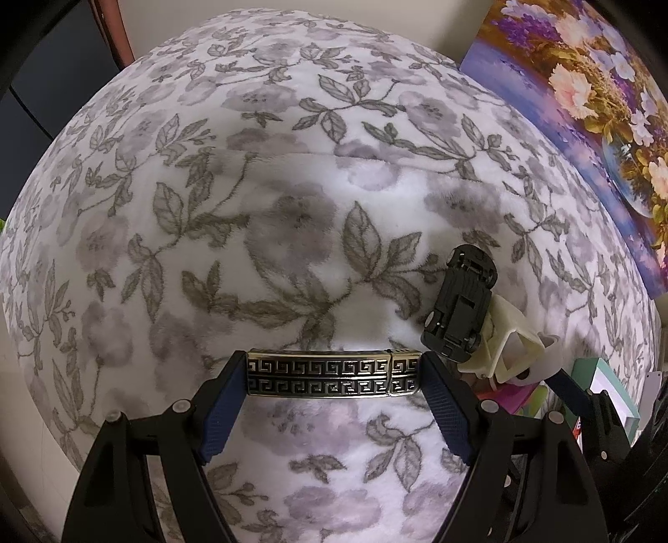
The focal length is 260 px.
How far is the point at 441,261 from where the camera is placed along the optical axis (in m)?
0.165

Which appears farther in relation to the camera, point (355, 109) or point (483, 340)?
point (355, 109)

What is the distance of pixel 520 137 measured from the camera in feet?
0.690

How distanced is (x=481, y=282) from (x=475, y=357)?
1.79 inches

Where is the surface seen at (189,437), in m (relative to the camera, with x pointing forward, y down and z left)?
(0.061, 0.047, 0.045)

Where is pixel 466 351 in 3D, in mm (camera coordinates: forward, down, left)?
(129, 37, -76)

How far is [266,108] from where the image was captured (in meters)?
0.183

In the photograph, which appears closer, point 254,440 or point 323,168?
point 254,440

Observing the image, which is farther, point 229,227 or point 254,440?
point 229,227

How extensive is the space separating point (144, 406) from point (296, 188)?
185mm

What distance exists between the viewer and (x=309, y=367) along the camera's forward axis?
107mm

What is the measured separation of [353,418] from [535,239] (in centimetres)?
21.5

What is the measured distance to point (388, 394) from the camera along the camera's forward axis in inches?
4.23

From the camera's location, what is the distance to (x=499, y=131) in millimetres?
206

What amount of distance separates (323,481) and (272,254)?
0.148m

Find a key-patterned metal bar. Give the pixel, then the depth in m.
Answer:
(332, 373), 0.107 m

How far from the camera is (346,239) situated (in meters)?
0.161

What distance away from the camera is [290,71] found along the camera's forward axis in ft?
0.652
